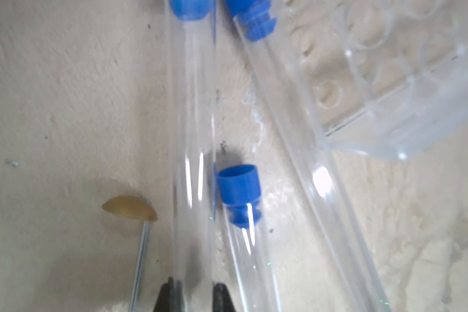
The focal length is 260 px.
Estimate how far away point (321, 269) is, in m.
0.119
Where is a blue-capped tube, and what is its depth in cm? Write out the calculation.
Position in the image: (249, 237)
Endpoints: (238, 283), (275, 277)
Size in the image = √((275 - 238)² + (283 - 277)²) = 37 px
Real size ≈ 1.7 cm
Depth = focal length · real size / size in the image = 260 · 1.7 / 37 = 11.9 cm
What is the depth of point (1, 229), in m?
0.095
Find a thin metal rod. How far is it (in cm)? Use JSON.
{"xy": [147, 224], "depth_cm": 10.3}
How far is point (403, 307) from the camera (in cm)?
12.9
